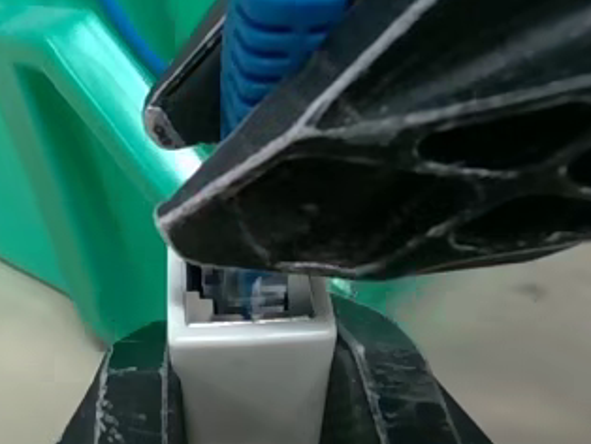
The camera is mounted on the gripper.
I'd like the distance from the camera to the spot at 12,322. Roughly 18.4 cm
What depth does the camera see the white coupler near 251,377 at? Roughly 7.7 cm
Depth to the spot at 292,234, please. Roughly 6.5 cm
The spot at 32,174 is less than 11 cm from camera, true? No
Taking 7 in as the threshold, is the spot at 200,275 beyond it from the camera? No
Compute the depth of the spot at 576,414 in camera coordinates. Roughly 13.0 cm
